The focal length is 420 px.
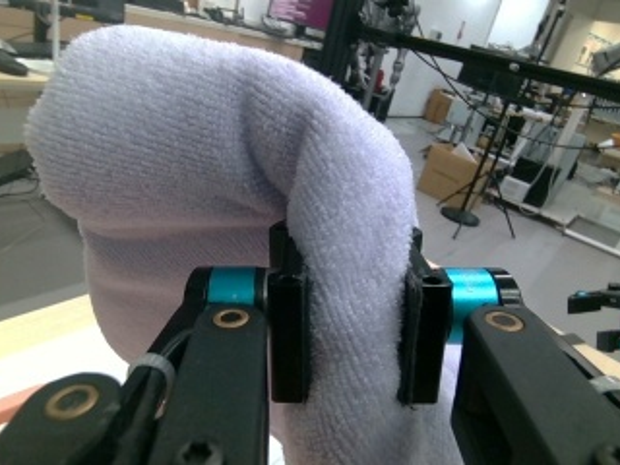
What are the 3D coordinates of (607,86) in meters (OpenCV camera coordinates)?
(0.682, -0.336, 0.973)

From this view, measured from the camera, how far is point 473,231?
2768 mm

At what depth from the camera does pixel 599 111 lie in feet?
11.34

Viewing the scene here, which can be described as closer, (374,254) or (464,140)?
(374,254)

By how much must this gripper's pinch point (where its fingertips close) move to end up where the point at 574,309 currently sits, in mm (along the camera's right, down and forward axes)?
(332, 91, 430)

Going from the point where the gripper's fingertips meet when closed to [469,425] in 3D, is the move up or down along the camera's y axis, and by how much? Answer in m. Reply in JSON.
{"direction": "down", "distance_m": 0.026}

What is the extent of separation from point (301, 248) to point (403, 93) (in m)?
5.71

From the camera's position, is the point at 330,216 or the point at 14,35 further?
the point at 14,35

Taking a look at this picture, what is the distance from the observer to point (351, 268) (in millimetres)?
81

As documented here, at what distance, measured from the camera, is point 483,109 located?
12.377 feet

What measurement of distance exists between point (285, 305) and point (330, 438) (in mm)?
28

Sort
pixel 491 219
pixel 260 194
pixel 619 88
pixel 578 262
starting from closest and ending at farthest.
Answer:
pixel 260 194, pixel 619 88, pixel 578 262, pixel 491 219

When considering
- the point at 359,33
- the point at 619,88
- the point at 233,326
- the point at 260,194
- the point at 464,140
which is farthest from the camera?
the point at 464,140

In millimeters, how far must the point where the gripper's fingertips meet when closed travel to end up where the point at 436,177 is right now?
3215

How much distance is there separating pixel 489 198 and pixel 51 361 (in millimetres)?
3463

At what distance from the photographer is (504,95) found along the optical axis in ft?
10.77

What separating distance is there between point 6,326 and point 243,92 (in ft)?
1.53

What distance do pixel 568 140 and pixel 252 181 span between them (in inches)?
152.33

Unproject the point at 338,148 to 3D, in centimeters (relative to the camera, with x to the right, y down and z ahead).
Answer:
(0.5, -1.6, 8.2)

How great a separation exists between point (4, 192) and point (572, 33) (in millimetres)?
5135

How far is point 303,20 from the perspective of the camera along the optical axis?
11.952ft

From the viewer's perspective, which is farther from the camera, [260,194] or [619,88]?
[619,88]

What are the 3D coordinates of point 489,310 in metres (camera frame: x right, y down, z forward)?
(0.031, 0.014, 0.074)

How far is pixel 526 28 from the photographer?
4477 millimetres

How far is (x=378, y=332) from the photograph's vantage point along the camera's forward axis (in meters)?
0.08

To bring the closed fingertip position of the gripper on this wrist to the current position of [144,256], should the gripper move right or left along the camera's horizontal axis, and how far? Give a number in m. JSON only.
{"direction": "left", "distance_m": 0.053}

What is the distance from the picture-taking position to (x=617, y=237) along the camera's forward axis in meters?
3.36
